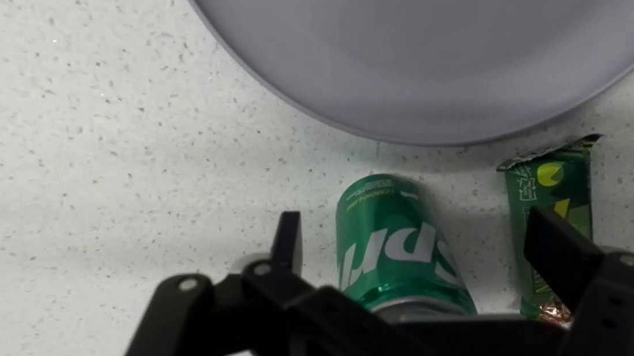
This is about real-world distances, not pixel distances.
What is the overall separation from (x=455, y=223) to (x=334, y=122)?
10.7 cm

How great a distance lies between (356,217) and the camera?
211 mm

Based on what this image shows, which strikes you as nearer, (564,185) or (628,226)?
(564,185)

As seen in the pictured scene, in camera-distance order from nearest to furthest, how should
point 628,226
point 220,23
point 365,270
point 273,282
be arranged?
point 273,282 → point 365,270 → point 220,23 → point 628,226

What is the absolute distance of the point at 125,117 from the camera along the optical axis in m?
0.233

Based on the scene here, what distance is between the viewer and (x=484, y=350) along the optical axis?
83 mm

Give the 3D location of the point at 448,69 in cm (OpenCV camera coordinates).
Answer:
(6.8, -5.6, 21.3)

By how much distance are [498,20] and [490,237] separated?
13.2cm

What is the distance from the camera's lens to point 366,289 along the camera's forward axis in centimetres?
16.4

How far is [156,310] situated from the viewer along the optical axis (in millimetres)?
97

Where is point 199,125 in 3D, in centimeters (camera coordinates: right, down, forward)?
(-6.4, -2.9, 23.4)

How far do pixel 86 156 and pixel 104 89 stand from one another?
4.2 centimetres

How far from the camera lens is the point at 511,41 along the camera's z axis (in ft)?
0.678

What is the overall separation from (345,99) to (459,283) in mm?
106

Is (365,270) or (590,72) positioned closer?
(365,270)

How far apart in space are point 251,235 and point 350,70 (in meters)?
0.120

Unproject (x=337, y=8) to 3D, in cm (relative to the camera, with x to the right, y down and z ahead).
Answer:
(1.0, -8.2, 20.2)

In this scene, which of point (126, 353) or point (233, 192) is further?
point (233, 192)

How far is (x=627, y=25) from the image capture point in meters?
0.197

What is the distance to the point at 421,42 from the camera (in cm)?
20.8

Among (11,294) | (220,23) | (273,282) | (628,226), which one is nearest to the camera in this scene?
(273,282)

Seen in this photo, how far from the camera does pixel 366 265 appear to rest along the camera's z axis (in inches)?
6.90

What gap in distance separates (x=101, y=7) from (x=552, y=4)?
21.9 centimetres
